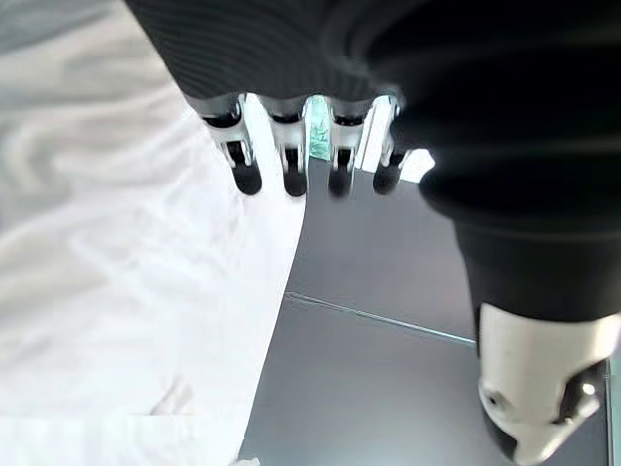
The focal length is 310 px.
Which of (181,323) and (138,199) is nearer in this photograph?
(138,199)

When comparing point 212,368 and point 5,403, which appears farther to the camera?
point 212,368

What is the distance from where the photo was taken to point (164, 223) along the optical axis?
29.3cm

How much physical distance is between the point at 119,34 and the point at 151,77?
0.106 ft

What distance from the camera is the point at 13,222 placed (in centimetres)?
18.2

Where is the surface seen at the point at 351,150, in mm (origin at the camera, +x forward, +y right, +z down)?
(145, 19, -38)

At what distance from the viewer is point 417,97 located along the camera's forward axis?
54 millimetres

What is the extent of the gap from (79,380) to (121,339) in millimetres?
43

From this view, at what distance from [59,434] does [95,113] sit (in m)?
0.227

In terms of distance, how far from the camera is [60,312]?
20.3cm

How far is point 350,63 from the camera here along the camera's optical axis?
0.062 meters

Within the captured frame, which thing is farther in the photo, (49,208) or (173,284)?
(173,284)

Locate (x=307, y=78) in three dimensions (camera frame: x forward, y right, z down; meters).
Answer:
(0.072, -0.001, -0.035)

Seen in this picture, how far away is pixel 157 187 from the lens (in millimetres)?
270

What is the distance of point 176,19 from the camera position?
0.062 metres

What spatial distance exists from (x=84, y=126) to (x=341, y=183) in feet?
0.594

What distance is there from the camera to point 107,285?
0.775ft
